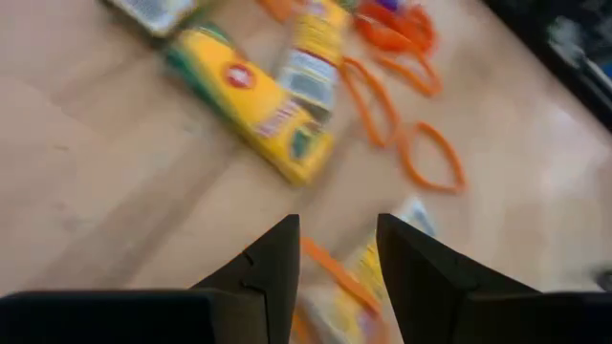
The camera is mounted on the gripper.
the spot at column 579, row 33 depth estimate ... 41.3 centimeters
range to the spot at column 290, row 164 ... 15.6 centimeters
estimated depth of the spot at column 217, row 56 ... 15.2 centimeters
the spot at column 471, row 166 vs the spot at column 90, row 85 nearer camera ... the spot at column 90, row 85
